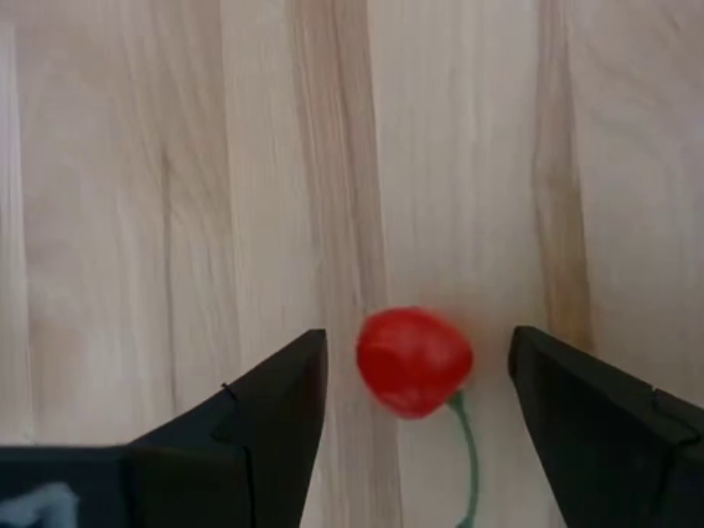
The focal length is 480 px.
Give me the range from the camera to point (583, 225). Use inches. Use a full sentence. From where the picture was taken, point (583, 225) is about 3.7 inches away.
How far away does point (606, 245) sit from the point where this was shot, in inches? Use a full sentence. Point (606, 245) is at a depth of 3.6 inches.
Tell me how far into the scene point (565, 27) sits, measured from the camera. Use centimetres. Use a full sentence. Point (565, 27) appears at a camera distance of 9.4 centimetres.
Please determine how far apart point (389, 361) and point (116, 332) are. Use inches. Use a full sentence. The vector from point (389, 361) to point (116, 332) has a length of 3.6 inches.
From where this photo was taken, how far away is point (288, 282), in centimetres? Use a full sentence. Looking through the camera, point (288, 282) is about 12.1 centimetres away.
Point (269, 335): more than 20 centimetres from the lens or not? No
